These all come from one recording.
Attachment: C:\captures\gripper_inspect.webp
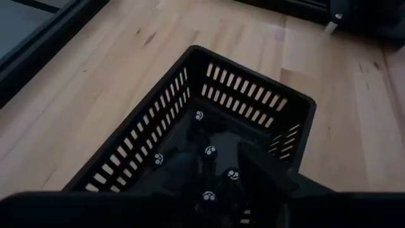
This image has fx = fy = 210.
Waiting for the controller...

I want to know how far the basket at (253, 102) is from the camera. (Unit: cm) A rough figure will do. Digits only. 18
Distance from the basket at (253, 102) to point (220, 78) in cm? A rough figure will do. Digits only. 4
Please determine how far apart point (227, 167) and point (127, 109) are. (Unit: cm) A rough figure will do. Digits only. 11
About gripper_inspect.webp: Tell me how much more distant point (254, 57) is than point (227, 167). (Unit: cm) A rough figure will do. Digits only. 8
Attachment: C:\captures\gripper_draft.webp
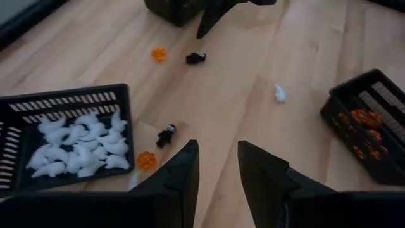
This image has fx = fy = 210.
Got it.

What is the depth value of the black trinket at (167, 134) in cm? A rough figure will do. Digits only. 28
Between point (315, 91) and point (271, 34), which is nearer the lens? point (315, 91)
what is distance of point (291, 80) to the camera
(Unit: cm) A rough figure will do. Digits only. 36
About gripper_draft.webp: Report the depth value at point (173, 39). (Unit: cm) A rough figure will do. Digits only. 37
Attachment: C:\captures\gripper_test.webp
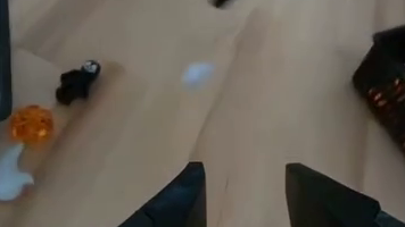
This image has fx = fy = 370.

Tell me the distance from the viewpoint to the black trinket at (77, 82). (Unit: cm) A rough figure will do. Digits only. 24
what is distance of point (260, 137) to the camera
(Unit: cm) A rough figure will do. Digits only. 28
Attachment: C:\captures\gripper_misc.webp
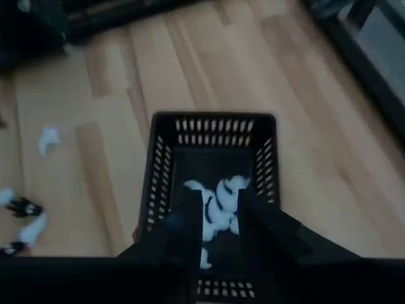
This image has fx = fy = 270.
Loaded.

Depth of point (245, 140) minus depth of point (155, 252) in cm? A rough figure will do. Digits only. 22
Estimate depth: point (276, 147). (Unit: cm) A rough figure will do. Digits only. 24
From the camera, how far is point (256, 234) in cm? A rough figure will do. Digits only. 9
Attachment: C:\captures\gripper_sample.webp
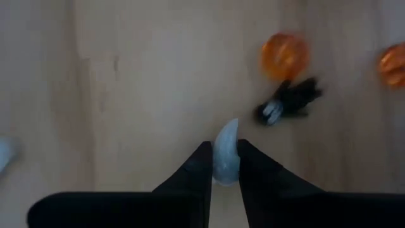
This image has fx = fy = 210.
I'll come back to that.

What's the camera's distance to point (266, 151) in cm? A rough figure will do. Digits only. 11
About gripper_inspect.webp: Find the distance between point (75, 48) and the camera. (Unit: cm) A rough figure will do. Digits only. 23
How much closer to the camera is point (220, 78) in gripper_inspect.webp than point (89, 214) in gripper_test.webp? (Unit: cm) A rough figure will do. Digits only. 3
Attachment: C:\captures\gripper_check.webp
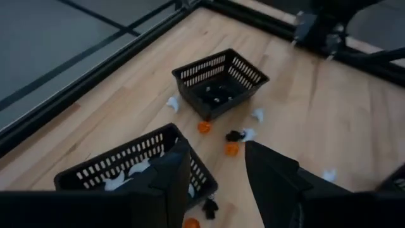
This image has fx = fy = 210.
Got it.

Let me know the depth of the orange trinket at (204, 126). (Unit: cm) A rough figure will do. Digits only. 36
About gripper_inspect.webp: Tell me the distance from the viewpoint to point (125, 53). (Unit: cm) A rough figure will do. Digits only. 23
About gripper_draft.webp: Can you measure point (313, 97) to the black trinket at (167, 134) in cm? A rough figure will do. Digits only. 25
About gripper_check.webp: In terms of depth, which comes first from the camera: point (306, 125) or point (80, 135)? point (80, 135)
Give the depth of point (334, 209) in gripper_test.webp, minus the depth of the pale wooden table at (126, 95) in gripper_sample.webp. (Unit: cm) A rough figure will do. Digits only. -4
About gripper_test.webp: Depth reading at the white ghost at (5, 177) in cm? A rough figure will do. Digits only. 20
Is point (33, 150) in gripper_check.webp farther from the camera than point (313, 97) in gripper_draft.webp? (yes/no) No
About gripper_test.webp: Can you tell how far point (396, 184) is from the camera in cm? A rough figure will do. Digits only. 31
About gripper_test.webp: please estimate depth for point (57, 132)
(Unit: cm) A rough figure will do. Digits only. 23
